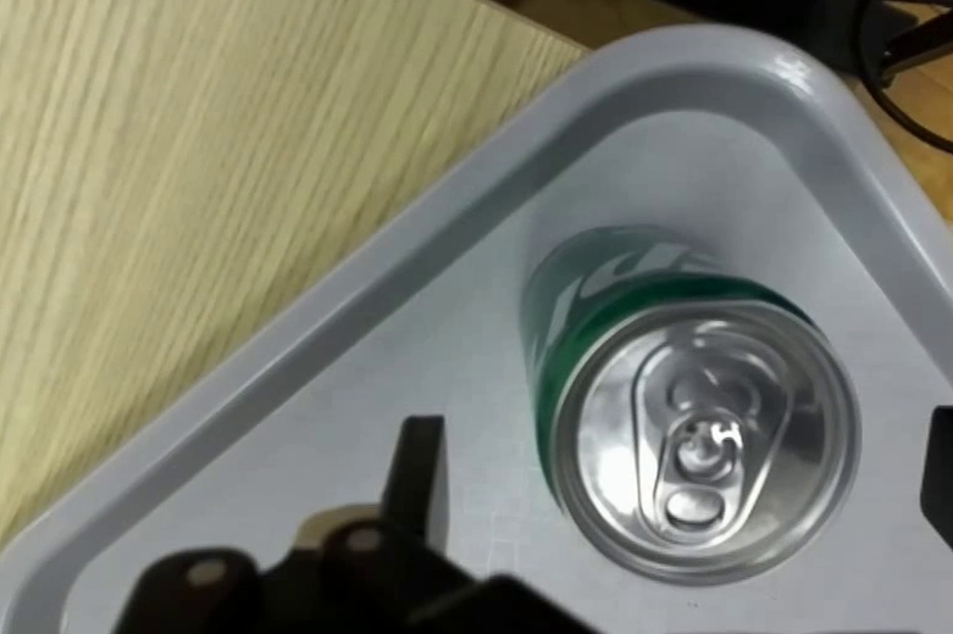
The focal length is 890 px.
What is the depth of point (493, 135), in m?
0.231
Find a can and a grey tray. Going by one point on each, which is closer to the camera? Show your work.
Can: at (692, 390), depth ≈ 15.2 cm
Grey tray: at (698, 134), depth ≈ 24.4 cm
Comparison: 15.2 < 24.4
Closer to the camera: can
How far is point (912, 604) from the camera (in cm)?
27.6
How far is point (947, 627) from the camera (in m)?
0.278
